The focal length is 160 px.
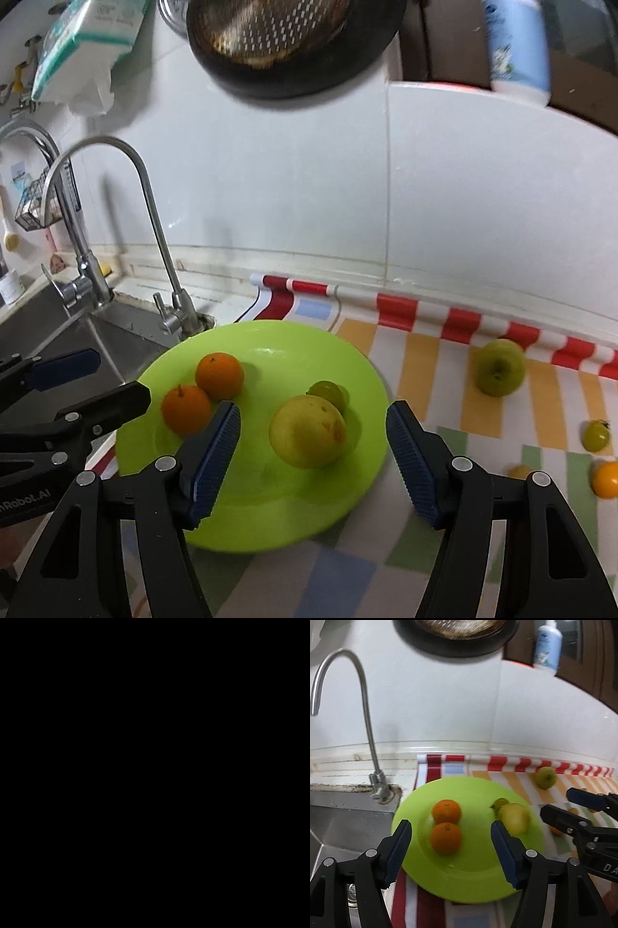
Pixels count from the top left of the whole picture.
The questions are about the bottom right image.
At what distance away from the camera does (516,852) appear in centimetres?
7.8

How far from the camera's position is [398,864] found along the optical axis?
0.251 feet

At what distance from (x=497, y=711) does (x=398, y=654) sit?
226 millimetres

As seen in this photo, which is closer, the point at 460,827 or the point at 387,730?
the point at 460,827

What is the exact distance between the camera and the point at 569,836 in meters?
0.223

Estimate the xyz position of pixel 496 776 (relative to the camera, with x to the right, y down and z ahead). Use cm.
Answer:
(7.4, 0.4, 34.8)

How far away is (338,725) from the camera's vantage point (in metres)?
0.259

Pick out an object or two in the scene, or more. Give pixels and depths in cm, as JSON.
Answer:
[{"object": "green plate", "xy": [478, 864], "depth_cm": 17.3}]

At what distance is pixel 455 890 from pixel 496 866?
64 mm

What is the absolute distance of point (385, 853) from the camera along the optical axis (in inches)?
2.77

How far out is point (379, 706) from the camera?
10.28 inches

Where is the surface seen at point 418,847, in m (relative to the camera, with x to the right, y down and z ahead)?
(-0.055, 0.091, 0.174)

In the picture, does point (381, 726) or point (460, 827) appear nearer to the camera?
point (460, 827)

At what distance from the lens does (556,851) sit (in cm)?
19.8

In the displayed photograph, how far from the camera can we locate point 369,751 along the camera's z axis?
30.4cm

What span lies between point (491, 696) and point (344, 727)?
323mm

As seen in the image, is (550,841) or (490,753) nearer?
(550,841)

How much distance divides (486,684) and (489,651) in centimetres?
6.8
